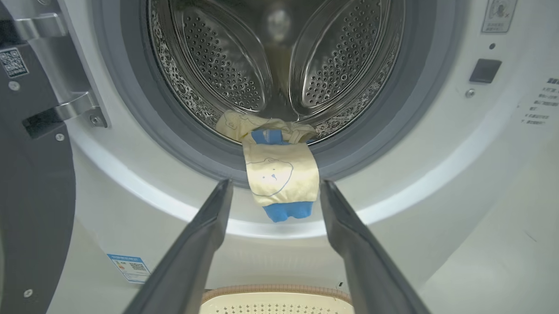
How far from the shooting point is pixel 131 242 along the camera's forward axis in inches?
14.31

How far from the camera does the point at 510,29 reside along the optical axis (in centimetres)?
17.8

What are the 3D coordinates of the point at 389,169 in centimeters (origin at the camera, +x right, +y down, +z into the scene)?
(13.0, 1.5, 27.3)

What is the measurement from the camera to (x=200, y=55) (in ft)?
1.69

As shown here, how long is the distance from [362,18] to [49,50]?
0.50m

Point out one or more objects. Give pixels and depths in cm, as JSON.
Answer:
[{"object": "grey rubber gasket", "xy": [132, 108], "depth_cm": 23.6}, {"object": "perforated steel drum", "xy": [239, 61], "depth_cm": 52.8}, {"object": "small pale yellow draped garment", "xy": [278, 175], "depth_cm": 28.1}, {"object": "round black-rimmed door", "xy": [20, 177], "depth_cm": 17.3}]

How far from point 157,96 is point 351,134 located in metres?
0.22

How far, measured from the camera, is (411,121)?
0.23 meters

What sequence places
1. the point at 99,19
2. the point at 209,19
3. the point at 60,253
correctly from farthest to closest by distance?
the point at 209,19 → the point at 60,253 → the point at 99,19

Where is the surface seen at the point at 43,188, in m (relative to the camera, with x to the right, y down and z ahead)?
(-0.212, 0.029, 0.194)

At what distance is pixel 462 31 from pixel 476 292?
0.57 meters

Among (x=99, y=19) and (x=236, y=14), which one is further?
(x=236, y=14)

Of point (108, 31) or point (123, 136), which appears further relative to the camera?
point (123, 136)

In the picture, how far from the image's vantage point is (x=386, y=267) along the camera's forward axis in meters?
0.06

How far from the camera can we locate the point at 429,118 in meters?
0.23

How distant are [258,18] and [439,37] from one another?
0.40m

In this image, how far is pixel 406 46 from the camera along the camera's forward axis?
8.11 inches

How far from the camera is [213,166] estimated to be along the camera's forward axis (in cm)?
28.4
